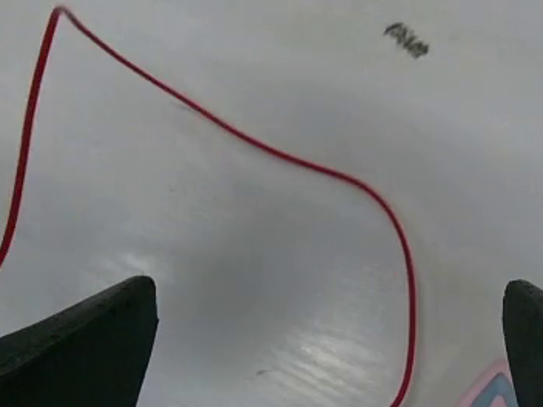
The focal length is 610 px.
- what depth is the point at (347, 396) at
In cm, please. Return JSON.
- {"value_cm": 26.6}
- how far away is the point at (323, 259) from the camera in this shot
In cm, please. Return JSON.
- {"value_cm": 29.4}
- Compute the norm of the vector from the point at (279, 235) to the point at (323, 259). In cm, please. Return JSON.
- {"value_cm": 2.6}
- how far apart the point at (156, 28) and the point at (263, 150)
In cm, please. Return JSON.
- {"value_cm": 11.0}
